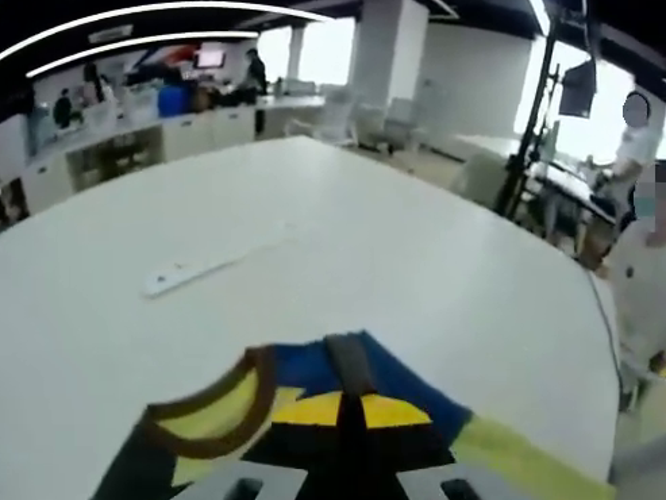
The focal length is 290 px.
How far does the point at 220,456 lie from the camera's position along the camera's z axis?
173mm

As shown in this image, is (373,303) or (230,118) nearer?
(373,303)

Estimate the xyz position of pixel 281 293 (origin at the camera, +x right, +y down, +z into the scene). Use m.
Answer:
(-0.064, 0.054, 0.349)

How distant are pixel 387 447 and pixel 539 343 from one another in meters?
0.37

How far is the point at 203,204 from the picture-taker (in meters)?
0.54

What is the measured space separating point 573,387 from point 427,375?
216 millimetres

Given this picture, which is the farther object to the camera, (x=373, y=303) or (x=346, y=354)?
(x=373, y=303)

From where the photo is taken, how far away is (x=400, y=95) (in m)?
3.83

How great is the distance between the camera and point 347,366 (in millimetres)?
124

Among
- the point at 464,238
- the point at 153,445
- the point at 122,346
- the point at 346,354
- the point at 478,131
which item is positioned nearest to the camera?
the point at 346,354

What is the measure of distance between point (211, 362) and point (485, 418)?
0.28 meters

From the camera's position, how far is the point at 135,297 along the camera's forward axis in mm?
309

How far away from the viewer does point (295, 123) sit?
2060 millimetres

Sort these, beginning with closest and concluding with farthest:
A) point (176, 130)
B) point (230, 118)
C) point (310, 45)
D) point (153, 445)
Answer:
point (153, 445), point (176, 130), point (230, 118), point (310, 45)

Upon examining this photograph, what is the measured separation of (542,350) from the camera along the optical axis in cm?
29.1

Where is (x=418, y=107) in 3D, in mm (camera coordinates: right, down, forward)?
(1101, -1922, 3376)

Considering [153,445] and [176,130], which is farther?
[176,130]

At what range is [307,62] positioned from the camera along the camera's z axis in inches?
225.57

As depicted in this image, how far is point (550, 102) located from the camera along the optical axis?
108.9 cm

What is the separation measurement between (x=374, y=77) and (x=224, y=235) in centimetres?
422.2

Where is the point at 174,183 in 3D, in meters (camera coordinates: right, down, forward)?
(-0.398, -0.174, 0.631)

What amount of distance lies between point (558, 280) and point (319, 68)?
6.65m

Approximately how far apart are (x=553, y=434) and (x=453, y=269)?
0.29 metres
